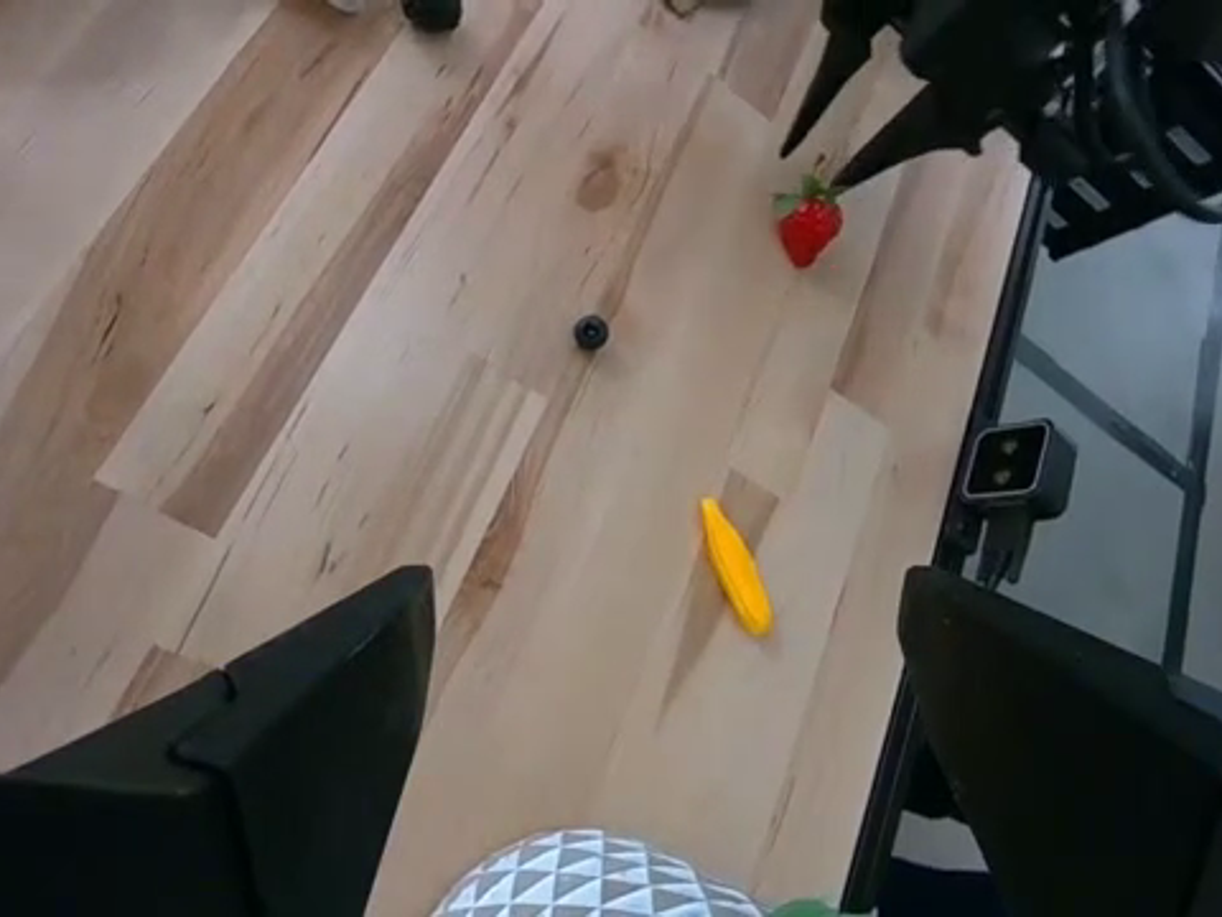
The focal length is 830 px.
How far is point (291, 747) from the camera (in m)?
0.066
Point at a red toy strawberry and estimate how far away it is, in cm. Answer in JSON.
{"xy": [805, 212], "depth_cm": 42.8}
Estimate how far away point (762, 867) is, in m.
0.390
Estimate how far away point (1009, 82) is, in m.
0.354
